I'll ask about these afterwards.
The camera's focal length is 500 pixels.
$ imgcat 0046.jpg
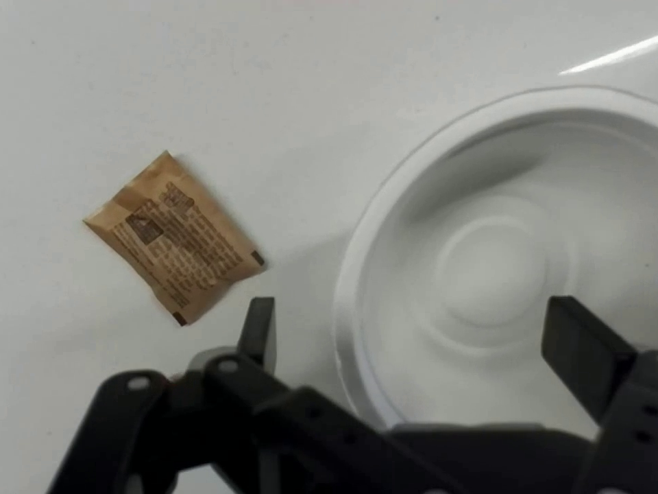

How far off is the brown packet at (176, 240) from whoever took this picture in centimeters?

Somewhere near 20.9 cm.

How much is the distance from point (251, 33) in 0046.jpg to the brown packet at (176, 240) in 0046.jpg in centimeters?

It's about 8.8 cm.

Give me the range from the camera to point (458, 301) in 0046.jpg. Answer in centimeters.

I'd say 23.4 cm.

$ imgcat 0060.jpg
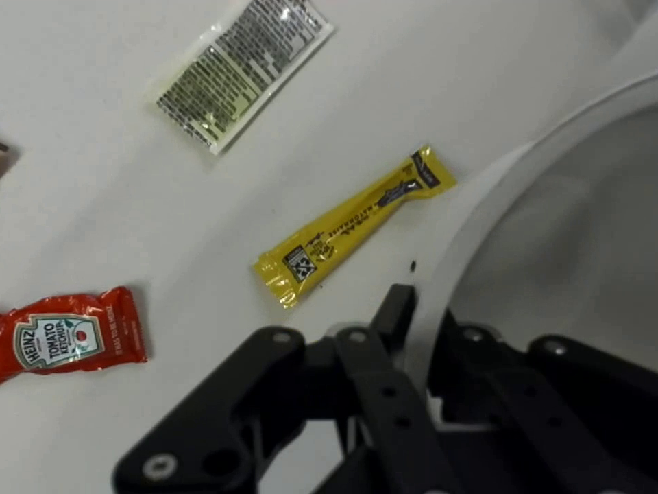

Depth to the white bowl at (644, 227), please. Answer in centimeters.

Approximately 18.7 cm.

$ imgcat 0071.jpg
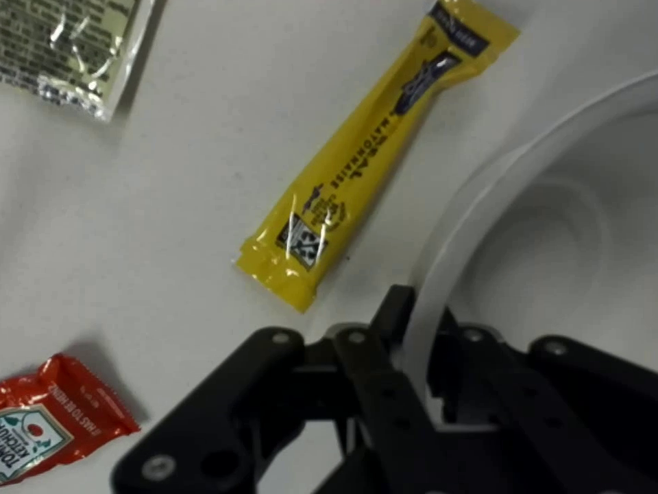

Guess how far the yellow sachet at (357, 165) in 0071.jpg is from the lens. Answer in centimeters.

The yellow sachet at (357, 165) in 0071.jpg sits about 16.2 cm away.

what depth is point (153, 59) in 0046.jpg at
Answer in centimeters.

It's 19.5 cm away.

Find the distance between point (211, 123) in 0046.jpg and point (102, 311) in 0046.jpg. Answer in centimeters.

roughly 9.6 cm

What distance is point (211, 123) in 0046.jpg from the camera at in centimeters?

The camera is 20.4 cm from point (211, 123) in 0046.jpg.

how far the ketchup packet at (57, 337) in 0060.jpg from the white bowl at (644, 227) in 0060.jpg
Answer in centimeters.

Close to 24.0 cm.

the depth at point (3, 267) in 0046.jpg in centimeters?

The camera is 21.1 cm from point (3, 267) in 0046.jpg.

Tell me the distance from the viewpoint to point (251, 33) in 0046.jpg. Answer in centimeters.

Roughly 19.6 cm.

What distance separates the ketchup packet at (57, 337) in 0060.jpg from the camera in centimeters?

Depth: 21.6 cm.

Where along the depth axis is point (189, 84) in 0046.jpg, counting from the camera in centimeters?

Approximately 19.9 cm.

